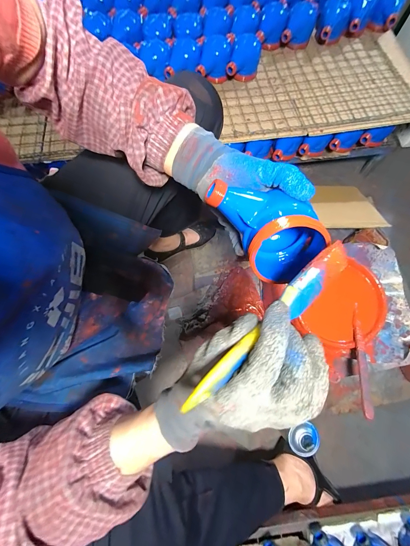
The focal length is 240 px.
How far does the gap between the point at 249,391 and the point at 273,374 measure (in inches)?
0.75

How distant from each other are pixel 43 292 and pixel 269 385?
0.195m

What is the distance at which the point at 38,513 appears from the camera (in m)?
0.203

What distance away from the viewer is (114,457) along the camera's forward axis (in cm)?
22.0

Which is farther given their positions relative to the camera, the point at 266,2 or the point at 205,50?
the point at 266,2

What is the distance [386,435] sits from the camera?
635 millimetres

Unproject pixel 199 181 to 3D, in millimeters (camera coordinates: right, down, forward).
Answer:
(-5, -105, 273)

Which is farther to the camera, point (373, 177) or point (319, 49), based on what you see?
point (373, 177)

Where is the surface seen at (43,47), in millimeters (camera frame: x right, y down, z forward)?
(-151, -213, 231)

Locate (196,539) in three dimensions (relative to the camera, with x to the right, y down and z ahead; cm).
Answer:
(-1.0, 38.0, 33.8)

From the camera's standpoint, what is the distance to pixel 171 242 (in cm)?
66.8

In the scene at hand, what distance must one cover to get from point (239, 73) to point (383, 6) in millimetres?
469

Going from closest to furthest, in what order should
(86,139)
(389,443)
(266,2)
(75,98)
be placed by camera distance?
(75,98) → (86,139) → (389,443) → (266,2)

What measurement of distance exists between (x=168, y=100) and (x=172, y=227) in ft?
1.262

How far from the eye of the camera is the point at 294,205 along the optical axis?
22.9 cm

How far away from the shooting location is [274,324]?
0.517 feet

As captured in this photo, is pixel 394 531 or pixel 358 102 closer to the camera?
pixel 394 531

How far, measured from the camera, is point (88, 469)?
22.0 cm

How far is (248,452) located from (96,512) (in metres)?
0.517

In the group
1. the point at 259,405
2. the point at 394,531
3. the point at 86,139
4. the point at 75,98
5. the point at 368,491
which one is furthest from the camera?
the point at 368,491

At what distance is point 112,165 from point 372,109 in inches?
27.64

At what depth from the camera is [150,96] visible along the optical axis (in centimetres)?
23.8

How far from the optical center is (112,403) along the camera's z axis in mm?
286
